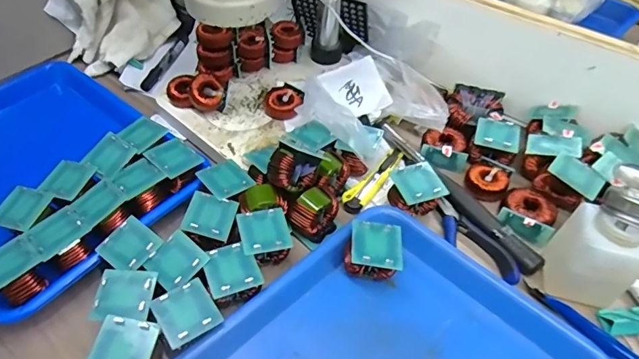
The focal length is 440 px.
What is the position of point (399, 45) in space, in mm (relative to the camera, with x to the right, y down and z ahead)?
(102, -174, 589)

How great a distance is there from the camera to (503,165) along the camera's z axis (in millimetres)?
519

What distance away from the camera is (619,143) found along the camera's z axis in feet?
1.62

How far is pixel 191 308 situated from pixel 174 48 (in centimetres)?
44.3

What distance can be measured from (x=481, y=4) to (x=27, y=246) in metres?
0.54

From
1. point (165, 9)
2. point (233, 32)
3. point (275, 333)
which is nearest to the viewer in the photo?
point (275, 333)

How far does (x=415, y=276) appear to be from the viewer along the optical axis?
43.0 centimetres

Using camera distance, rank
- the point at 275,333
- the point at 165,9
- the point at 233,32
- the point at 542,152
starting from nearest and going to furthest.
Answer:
the point at 275,333
the point at 542,152
the point at 233,32
the point at 165,9

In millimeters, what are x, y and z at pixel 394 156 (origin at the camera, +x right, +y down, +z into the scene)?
(88, -27, 539)

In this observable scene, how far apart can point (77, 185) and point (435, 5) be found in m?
0.47

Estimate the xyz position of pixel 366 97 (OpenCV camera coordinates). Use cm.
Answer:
(5.6, -10.0, 54.9)

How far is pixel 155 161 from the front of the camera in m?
0.45

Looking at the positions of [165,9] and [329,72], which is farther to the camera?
[165,9]

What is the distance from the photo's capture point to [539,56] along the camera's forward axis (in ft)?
1.75

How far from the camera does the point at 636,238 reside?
374 millimetres

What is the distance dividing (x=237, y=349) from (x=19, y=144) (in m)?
0.46

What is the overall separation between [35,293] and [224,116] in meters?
0.28

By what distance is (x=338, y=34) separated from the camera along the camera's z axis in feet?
2.01

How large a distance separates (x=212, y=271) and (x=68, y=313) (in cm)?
14.6

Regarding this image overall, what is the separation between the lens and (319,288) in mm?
415

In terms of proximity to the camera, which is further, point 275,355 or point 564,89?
point 564,89

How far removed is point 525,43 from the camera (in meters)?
0.53

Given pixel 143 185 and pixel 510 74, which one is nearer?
pixel 143 185
